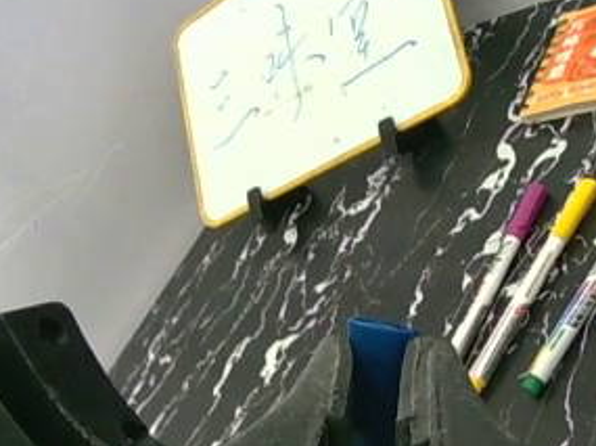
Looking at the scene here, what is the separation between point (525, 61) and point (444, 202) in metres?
0.138

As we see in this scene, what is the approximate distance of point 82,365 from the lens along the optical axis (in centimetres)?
20.6

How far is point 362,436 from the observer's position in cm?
14.2

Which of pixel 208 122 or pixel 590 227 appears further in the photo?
pixel 208 122

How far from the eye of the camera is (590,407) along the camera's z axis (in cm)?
36.2

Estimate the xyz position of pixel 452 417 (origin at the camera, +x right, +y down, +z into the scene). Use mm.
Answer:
(19, 24, 99)

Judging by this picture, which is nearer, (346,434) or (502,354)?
(346,434)

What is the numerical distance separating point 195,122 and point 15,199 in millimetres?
175

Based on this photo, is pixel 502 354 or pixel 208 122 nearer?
pixel 502 354

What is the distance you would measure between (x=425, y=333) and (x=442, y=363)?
14.66 inches

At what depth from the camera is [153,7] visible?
880 millimetres

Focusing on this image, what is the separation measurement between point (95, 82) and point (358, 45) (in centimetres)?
29.7

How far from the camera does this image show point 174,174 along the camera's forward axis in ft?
2.888

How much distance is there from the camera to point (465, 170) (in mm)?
576

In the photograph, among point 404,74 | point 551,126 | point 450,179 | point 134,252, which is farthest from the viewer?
point 134,252

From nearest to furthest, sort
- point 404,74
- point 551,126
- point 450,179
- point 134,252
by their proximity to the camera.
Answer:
1. point 551,126
2. point 450,179
3. point 404,74
4. point 134,252

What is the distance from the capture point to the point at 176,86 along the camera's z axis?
0.889 meters

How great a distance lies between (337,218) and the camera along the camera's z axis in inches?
26.21

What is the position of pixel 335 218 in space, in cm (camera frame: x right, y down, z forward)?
(3.2, -0.3, 66.9)

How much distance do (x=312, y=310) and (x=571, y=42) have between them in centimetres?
26.6

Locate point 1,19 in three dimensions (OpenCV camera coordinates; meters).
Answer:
(-0.263, -0.182, 0.800)

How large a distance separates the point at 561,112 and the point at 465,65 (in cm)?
9.8

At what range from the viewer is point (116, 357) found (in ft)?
2.670
